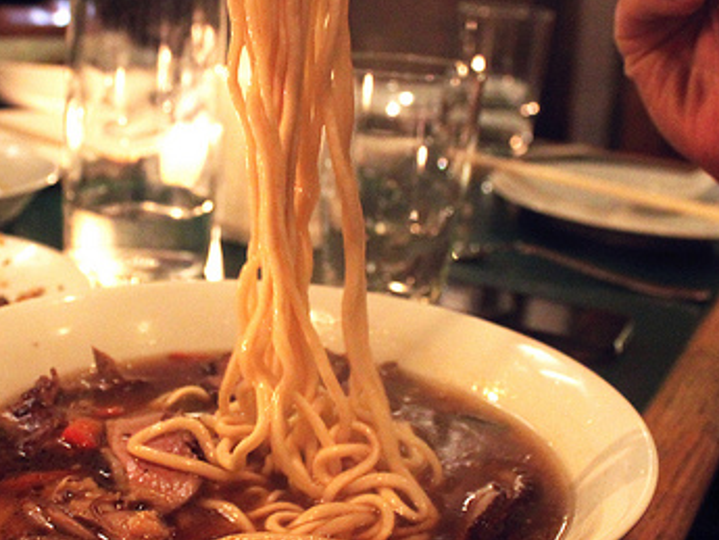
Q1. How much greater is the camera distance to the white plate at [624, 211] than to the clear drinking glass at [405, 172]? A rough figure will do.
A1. 6 inches

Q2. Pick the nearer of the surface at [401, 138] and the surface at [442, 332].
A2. The surface at [442, 332]

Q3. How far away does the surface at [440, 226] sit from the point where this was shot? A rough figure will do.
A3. 24 inches

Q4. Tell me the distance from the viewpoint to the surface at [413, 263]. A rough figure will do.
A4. 24 inches

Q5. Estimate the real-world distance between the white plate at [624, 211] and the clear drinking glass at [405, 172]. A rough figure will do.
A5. 7 inches

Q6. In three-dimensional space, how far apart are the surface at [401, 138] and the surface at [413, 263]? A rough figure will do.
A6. 2 inches

